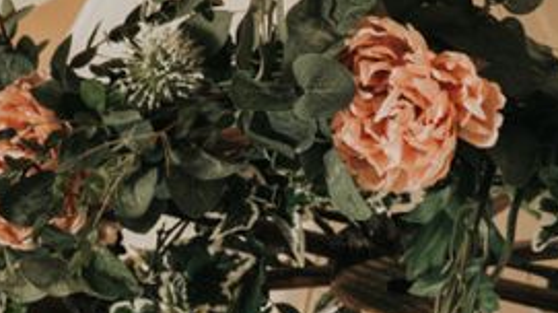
**What distance separates the peach rose at pixel (410,108) from the camera? Spell it out.**
one hundred sixty centimetres

**Under 400 centimetres from the camera, the hanging flower arrangement at pixel (388,295)? (Y/N)**
Y

**What is the distance between the camera and the surface at (262,209)? Spell it out.**
one hundred seventy-five centimetres

**Could you estimate how far the surface at (204,97) is from the camera? Spell it out.**
one hundred sixty-nine centimetres

**What is the distance between the peach rose at pixel (410,108) and the hanging flower arrangement at pixel (388,295), measured point to point? Spell it out.**
twenty-two centimetres

**Judge whether the surface at (110,194) lies more than 90 centimetres away from the camera. (Y/N)**
Y

